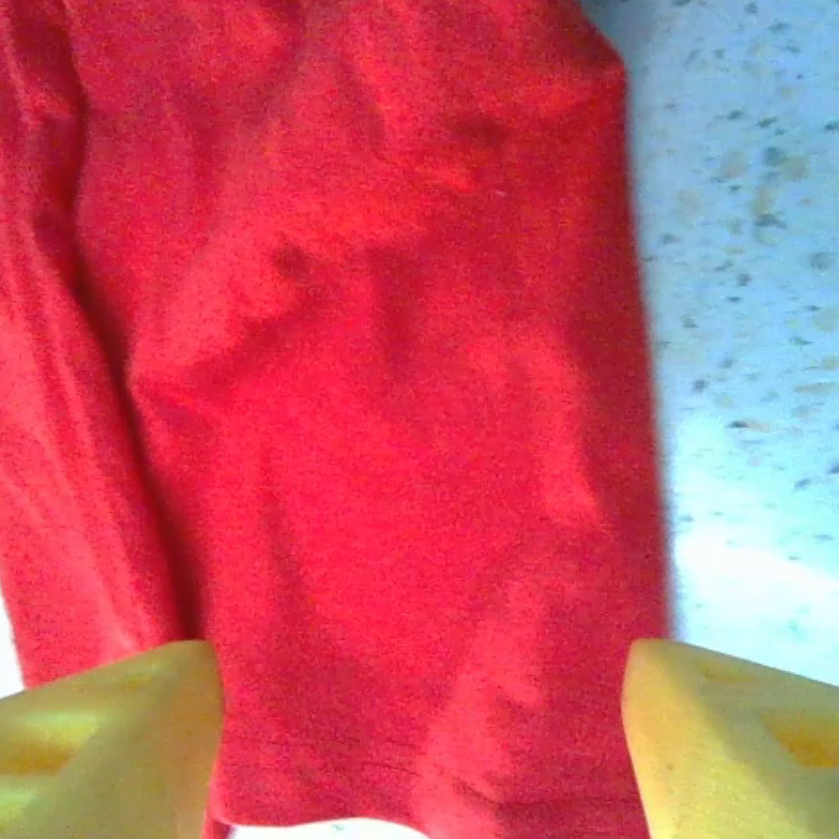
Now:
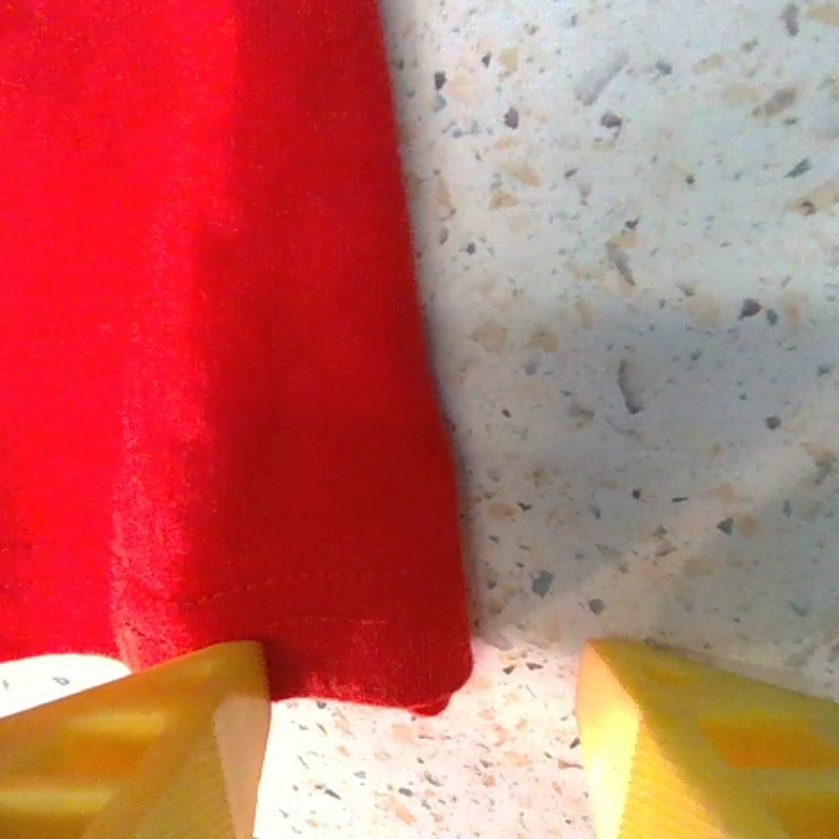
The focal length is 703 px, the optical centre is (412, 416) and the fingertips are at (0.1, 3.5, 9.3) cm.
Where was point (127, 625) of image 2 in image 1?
[446, 810]
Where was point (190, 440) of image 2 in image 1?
[514, 698]
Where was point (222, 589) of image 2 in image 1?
[536, 799]
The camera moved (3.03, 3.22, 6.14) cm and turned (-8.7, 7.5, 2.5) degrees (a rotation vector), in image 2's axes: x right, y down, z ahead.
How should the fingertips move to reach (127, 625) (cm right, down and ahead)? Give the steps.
Same point in image 1: (446, 810)
Lens distortion: small
With the camera's turn undone = (446, 810) rotated by (8.7, -7.5, -2.5) degrees = (368, 680)
Shift in x = 368 − 127 = 241 px
Pixels from centre = 368 − 412 = -44 px
Depth = (focal length × move right − pixels from centre × move ahead) / shift = (703 × 3.03 − (-44) × 6.14) / 241 = (2130.09 − (-270.16)) / 241 = 2400.25 / 241 = 10.0 cm
Right of the camera = (x − centre x) × depth / focal length = (127 − 412) × 10.0 / 703 = -4.1 cm
Down from the camera = (y − centre y) × depth / focal length = (625 − 416) × 10.0 / 703 = 3.0 cm
Offset = (right, down, depth) − fingertips = (-4.1, 3.0, 10.0) − (0.1, 3.5, 9.3) = (-4.2, -0.5, 0.7) cm
Between the fingers? maybe
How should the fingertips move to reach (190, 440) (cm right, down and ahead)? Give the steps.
Same point in image 1: (514, 698)
Lens distortion: small
With the camera's turn undone = (514, 698) rotated by (8.7, -7.5, -2.5) degrees = (428, 575)
Shift in x = 428 − 190 = 238 px
Pixels from centre = 428 − 412 = 16 px
Depth = (focal length × move right − pixels from centre × move ahead) / shift = (703 × 3.03 − 16 × 6.14) / 238 = (2130.09 − 98.24) / 238 = 2031.85 / 238 = 8.5 cm
Right of the camera = (x − centre x) × depth / focal length = (190 − 412) × 8.5 / 703 = -2.7 cm
Down from the camera = (y − centre y) × depth / focal length = (440 − 416) × 8.5 / 703 = 0.3 cm
Offset = (right, down, depth) − fingertips = (-2.7, 0.3, 8.5) − (0.1, 3.5, 9.3) = (-2.8, -3.2, -0.8) cm
Between the fingers? no
